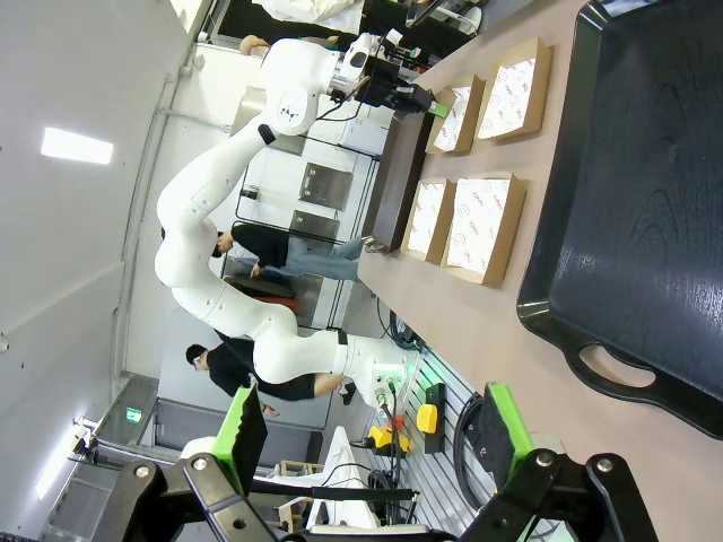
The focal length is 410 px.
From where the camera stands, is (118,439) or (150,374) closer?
(118,439)

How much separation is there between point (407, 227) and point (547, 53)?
0.475 metres

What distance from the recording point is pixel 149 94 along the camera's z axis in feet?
10.432

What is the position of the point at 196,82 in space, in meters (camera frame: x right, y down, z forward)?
(-1.848, -2.137, 3.818)

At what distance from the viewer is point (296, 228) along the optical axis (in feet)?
14.251

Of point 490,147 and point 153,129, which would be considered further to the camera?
point 153,129

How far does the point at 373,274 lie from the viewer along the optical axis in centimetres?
102.4

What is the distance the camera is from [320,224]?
172.60 inches

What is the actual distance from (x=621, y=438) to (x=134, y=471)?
12.95 inches

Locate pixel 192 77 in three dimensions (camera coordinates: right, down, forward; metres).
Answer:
(-1.893, -2.207, 3.801)

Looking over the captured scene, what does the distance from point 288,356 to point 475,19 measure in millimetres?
3138

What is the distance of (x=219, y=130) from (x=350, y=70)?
384.5cm

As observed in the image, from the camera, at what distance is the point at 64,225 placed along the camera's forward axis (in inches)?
92.58

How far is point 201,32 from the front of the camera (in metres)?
3.668

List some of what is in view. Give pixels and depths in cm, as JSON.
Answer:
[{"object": "large black tray", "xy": [655, 169], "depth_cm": 27.9}]

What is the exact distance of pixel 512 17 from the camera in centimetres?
55.9

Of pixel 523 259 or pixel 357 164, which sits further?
pixel 357 164

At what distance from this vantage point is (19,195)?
1.716 metres
